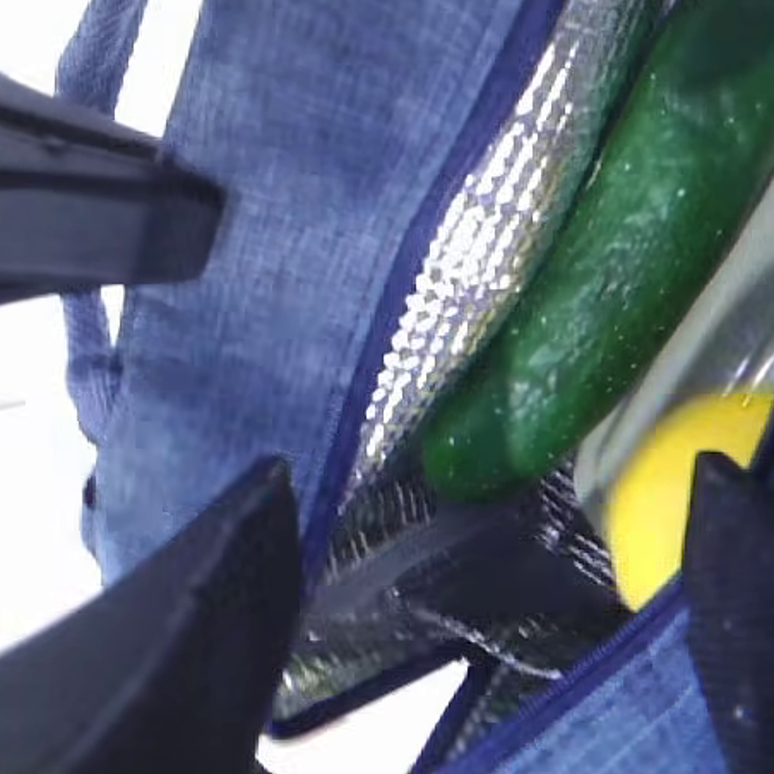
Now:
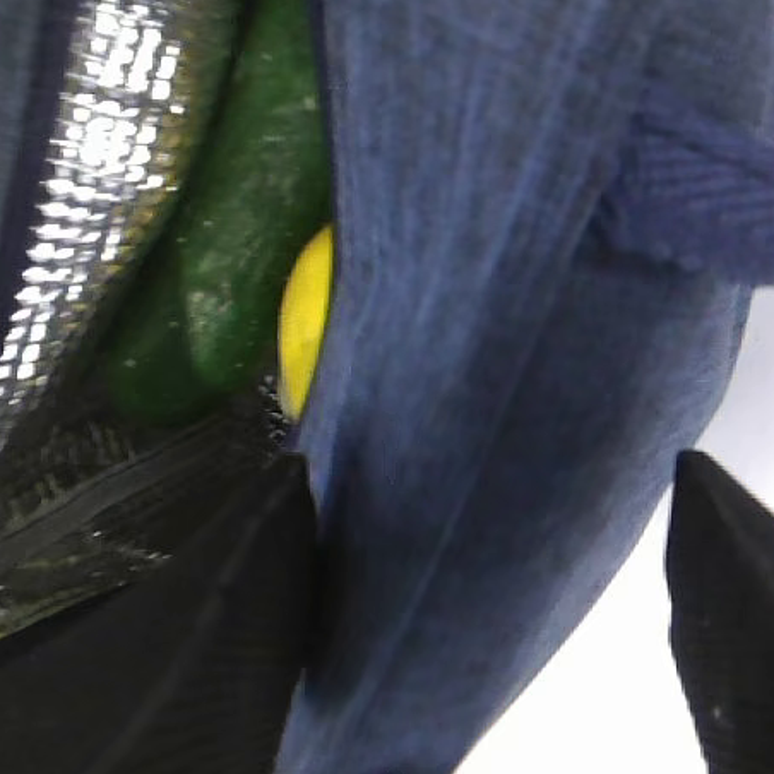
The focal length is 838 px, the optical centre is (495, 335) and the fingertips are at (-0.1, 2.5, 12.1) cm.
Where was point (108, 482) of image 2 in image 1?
[408, 543]
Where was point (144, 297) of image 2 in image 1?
[472, 384]
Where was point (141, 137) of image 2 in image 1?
[499, 241]
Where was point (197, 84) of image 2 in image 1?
[555, 194]
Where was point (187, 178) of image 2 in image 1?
[531, 279]
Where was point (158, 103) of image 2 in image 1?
[519, 211]
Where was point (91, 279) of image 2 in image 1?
[436, 370]
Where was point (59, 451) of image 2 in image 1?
[371, 511]
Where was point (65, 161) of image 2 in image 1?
[431, 260]
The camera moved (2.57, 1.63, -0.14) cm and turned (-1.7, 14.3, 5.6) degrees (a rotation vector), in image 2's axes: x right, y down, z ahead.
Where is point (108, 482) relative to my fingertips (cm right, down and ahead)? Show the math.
Same point in image 1: (408, 543)
Lens distortion: small
Without the rotation = (408, 543) rotated by (1.7, -14.3, -5.6) degrees = (209, 546)
Shift in x = 209 - 108 = 101 px
Pixels from centre = 209 - 495 = -286 px
Depth = (focal length × move right - pixels from centre × move ahead) / shift = (838 × 2.57 - (-286) × (-0.14)) / 101 = (2153.66 - 40.04) / 101 = 2113.62 / 101 = 20.9 cm
Right of the camera ≈ -9.5 cm
Down from the camera ≈ 3.6 cm
Offset = (right, down, depth) - fingertips = (-9.5, 3.6, 20.9) - (-0.1, 2.5, 12.1) = (-9.4, 1.1, 8.8) cm
Would closing now pinch that exact spot? no
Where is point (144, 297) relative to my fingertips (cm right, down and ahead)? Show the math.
Same point in image 1: (472, 384)
Lens distortion: small
Without the rotation = (472, 384) rotated by (1.7, -14.3, -5.6) degrees = (261, 373)
Shift in x = 261 - 144 = 117 px
Pixels from centre = 261 - 495 = -234 px
Depth = (focal length × move right - pixels from centre × move ahead) / shift = (838 × 2.57 - (-234) × (-0.14)) / 117 = (2153.66 - 32.76) / 117 = 2120.9 / 117 = 18.1 cm
Right of the camera = (x - centre x) × depth / focal length = (144 - 495) × 18.1 / 838 = -7.6 cm
Down from the camera = (y - centre y) × depth / focal length = (297 - 335) × 18.1 / 838 = -0.8 cm
Offset = (right, down, depth) - fingertips = (-7.6, -0.8, 18.1) - (-0.1, 2.5, 12.1) = (-7.5, -3.3, 6.0) cm
Would closing now pinch that exact spot? no
